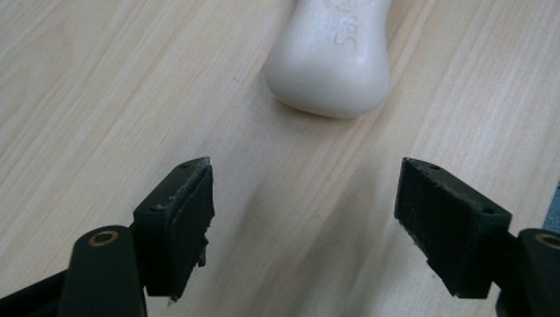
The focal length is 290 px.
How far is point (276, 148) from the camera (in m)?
0.136
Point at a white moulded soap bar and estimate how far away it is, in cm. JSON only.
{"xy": [328, 75], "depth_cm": 10.9}
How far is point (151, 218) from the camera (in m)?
0.065
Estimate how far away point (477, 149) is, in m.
0.129
